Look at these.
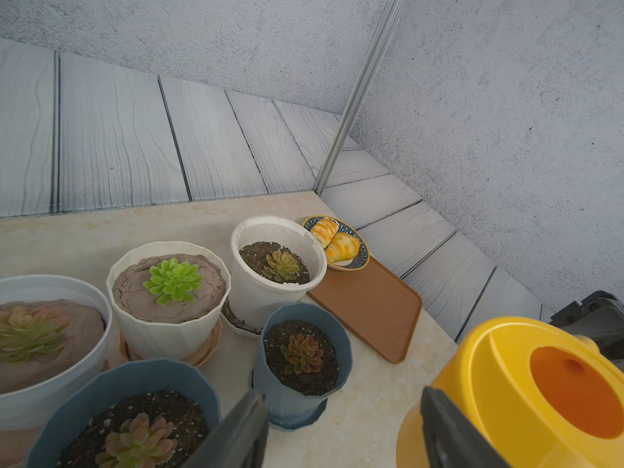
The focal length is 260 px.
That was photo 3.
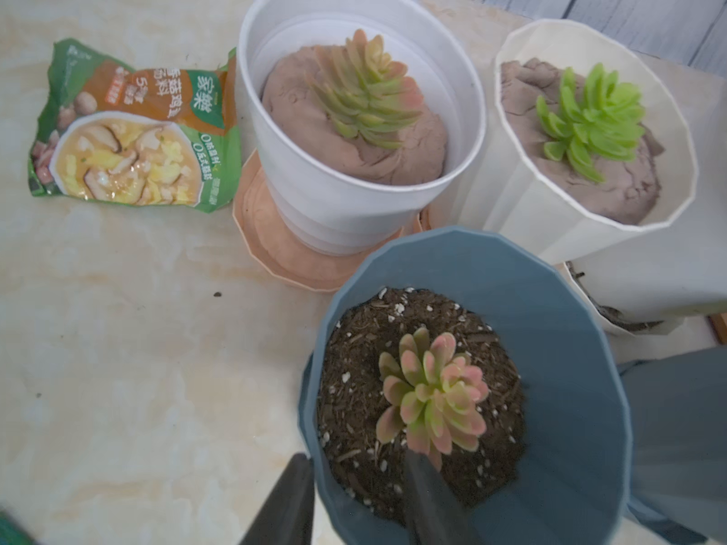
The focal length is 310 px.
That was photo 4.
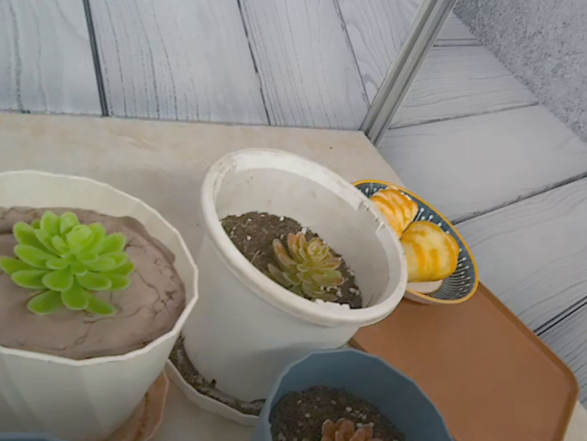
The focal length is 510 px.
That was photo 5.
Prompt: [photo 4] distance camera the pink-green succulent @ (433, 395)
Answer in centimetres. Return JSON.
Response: {"estimate_cm": 14.9}

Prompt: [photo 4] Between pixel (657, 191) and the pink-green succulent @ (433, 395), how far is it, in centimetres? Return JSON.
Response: {"estimate_cm": 18.3}

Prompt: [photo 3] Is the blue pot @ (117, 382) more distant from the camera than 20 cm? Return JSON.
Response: {"estimate": true}

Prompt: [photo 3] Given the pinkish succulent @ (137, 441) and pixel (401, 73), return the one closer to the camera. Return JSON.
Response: {"estimate": "pinkish succulent @ (137, 441)"}

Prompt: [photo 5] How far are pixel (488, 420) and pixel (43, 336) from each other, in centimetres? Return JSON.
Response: {"estimate_cm": 45.1}

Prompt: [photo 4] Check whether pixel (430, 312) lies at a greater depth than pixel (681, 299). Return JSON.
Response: {"estimate": false}

